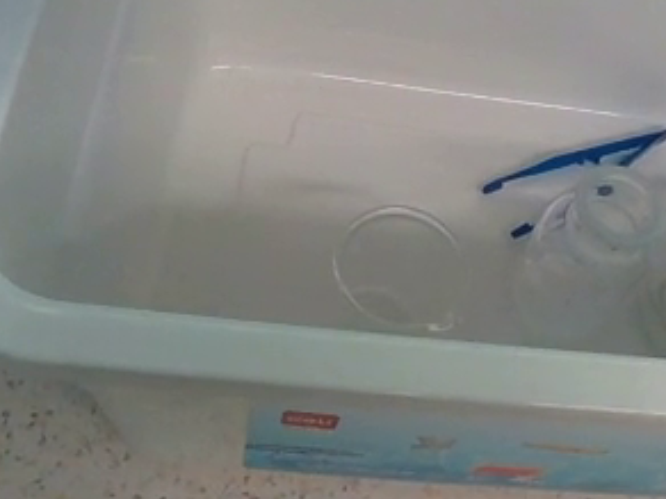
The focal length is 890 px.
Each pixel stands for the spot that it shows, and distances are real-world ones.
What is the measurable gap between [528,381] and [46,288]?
0.121m

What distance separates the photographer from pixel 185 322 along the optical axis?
0.180 meters

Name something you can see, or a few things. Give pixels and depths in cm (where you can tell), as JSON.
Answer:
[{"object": "dark blue tweezers", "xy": [578, 156], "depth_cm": 41.3}, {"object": "small round glass dish", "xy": [400, 267]}]

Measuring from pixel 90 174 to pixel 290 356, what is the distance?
0.375 feet

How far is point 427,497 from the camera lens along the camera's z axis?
1.125 ft

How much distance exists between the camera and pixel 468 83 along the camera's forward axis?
1.384ft

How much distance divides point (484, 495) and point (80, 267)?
17.8 centimetres

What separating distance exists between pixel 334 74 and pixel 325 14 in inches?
1.51

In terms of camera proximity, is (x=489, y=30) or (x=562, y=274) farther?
(x=489, y=30)

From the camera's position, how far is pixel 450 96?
0.427m

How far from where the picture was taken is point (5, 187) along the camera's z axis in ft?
0.666

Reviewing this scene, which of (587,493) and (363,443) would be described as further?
(587,493)

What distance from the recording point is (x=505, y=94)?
42.6 cm

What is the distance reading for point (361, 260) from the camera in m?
0.383

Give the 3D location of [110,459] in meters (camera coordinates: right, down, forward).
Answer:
(-0.079, 0.074, 0.338)

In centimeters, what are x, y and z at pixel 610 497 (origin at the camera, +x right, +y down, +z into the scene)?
(10.8, 9.6, 35.0)

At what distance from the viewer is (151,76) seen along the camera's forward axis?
331 millimetres

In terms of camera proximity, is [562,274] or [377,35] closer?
[562,274]
